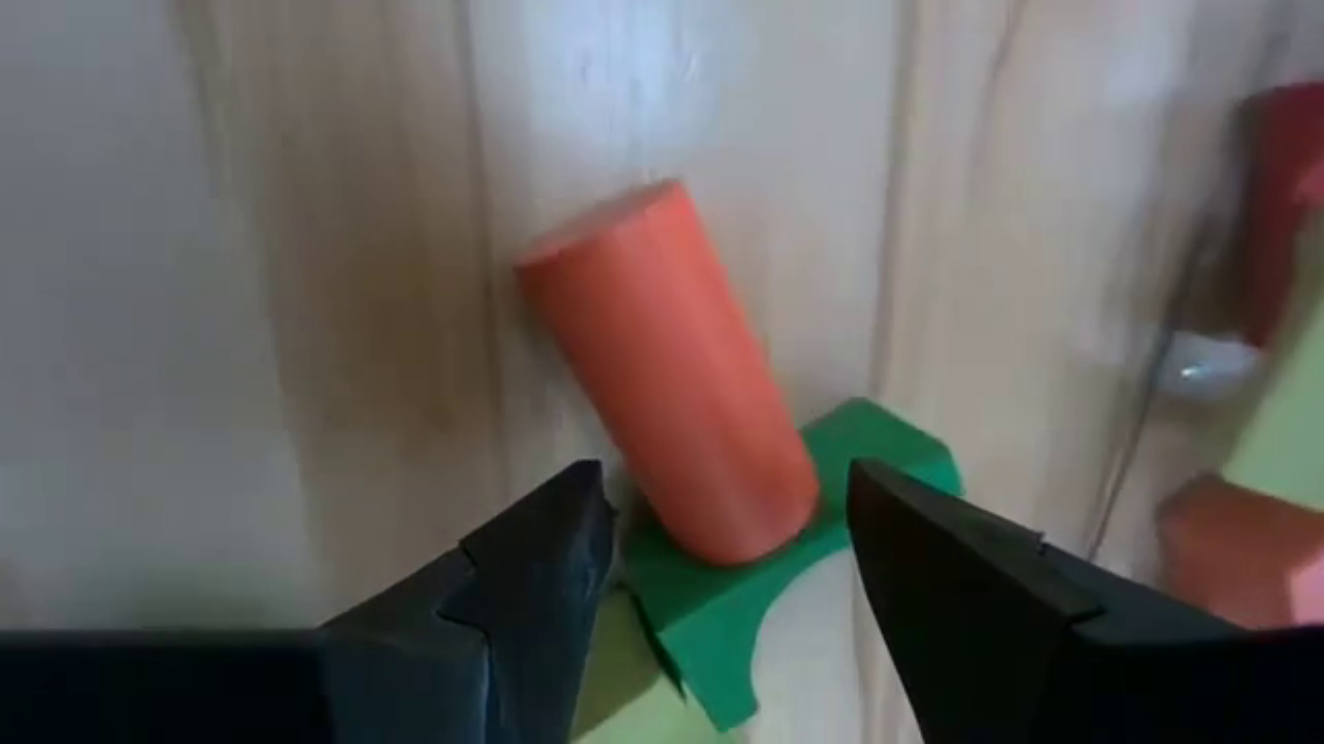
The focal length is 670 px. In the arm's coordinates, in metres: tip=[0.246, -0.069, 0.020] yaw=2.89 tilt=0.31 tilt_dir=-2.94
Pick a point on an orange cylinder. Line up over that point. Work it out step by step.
Orange cylinder: pixel (623, 280)
Spot straight below the gripper: (738, 489)
Gap right in the picture ≈ -0.020 m
Gap up in the picture ≈ 0.034 m
Picture right, in the arm's axes = (cos(yaw), sin(yaw)) = (cos(2.89), sin(2.89)) = (-0.969, 0.249)
Picture up, in the arm's axes = (-sin(yaw), cos(yaw)) = (-0.249, -0.969)
Move = gap right * picture right + gap up * picture up = -0.020 * (-0.969, 0.249) + 0.034 * (-0.249, -0.969) = (0.011, -0.038) m
New position = tip + move = (0.246, -0.069) + (0.011, -0.038) = (0.257, -0.107) m
Length of the move = sqrt(0.011^2 + (-0.038)^2) = 0.040 m
Already lined up (within 0.02 m)? 0.040 >= 0.02, so no
